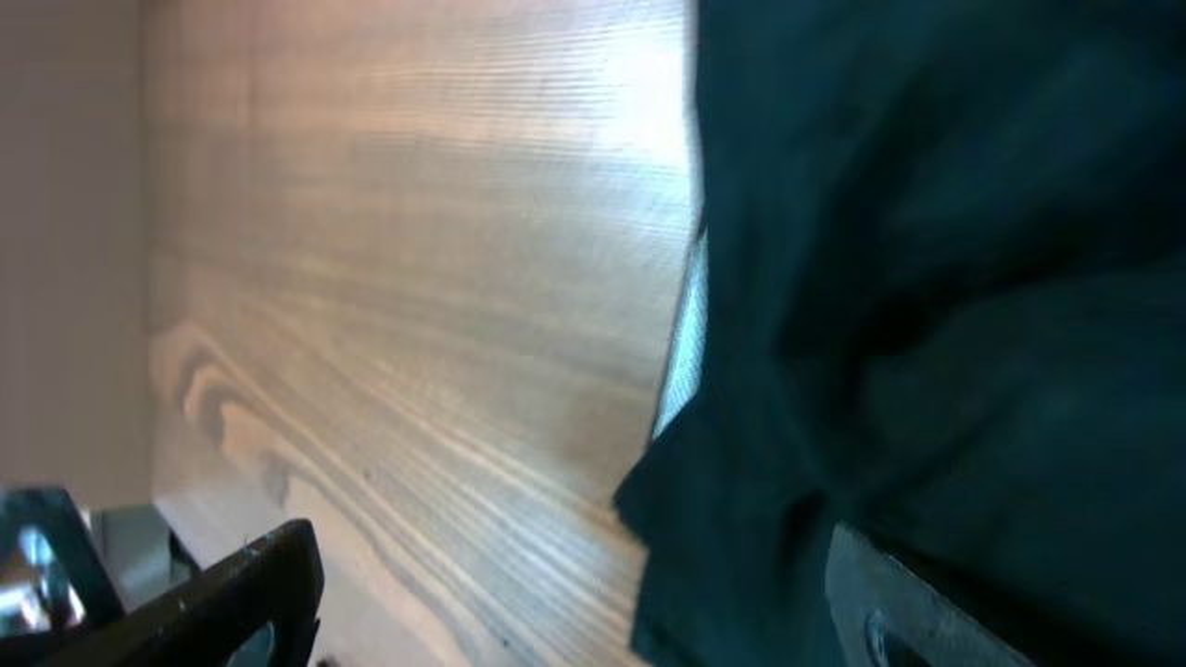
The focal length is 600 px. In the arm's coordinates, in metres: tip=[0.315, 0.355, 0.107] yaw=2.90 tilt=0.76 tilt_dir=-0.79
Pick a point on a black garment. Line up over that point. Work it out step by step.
Black garment: pixel (940, 399)
Spot straight below the gripper: (818, 432)
Offset right in the picture ≈ 0.031 m
Offset up in the picture ≈ 0.013 m
Picture right, in the arm's axes = (cos(yaw), sin(yaw)) = (cos(2.90), sin(2.90)) = (-0.971, 0.239)
Picture up, in the arm's axes = (-sin(yaw), cos(yaw)) = (-0.239, -0.971)
Move = offset right × picture right + offset up × picture up = 0.031 × (-0.971, 0.239) + 0.013 × (-0.239, -0.971) = (-0.033, -0.005) m
Goal = tip + move = (0.315, 0.355) + (-0.033, -0.005) = (0.282, 0.350) m
Distance to move = √((-0.033)² + (-0.005)²) = 0.033 m
Lined up before moving (within 0.02 m)? 0.033 ≥ 0.02, so no
